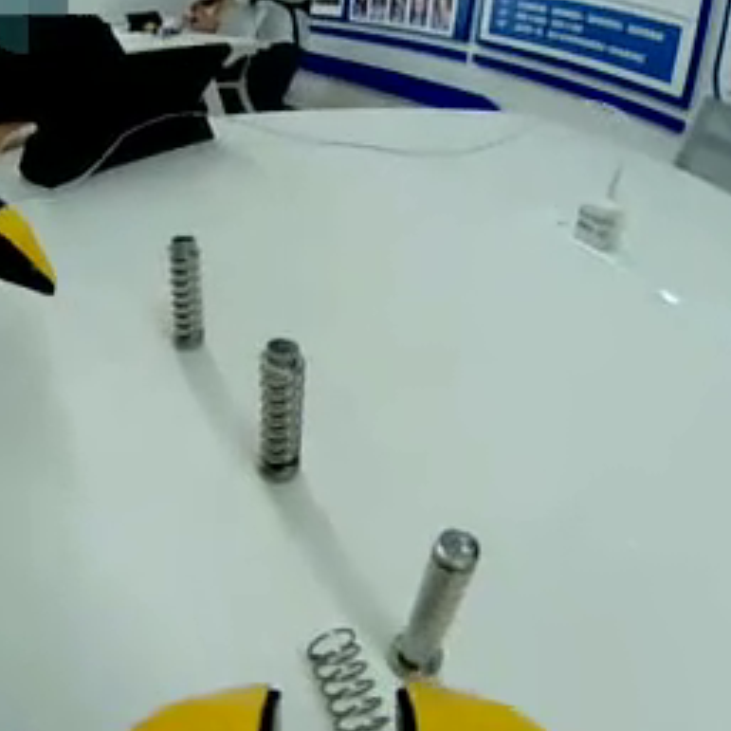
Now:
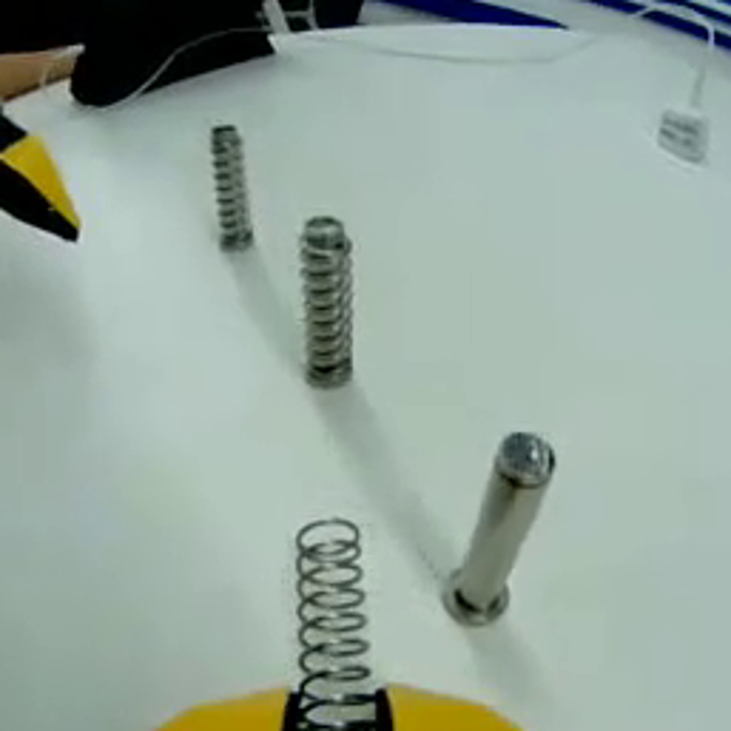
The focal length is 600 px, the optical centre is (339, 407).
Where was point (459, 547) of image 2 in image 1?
[400, 618]
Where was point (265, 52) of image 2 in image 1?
[205, 137]
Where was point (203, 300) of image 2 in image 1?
[160, 395]
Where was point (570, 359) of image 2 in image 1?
[489, 451]
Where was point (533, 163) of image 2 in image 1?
[457, 260]
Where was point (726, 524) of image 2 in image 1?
[629, 589]
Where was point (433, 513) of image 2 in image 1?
[376, 591]
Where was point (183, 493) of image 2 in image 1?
[157, 575]
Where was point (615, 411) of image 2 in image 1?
[529, 496]
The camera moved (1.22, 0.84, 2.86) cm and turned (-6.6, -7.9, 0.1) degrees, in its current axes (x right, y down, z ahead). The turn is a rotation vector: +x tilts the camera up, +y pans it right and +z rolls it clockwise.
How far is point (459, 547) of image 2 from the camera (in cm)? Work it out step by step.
Same point in image 1: (400, 618)
Lens distortion: too large to triangulate
Depth by eye ≈ 15.8 cm
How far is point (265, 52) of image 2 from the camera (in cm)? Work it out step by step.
Same point in image 1: (205, 137)
Lens distortion: too large to triangulate
Depth by eye ≈ 57.9 cm
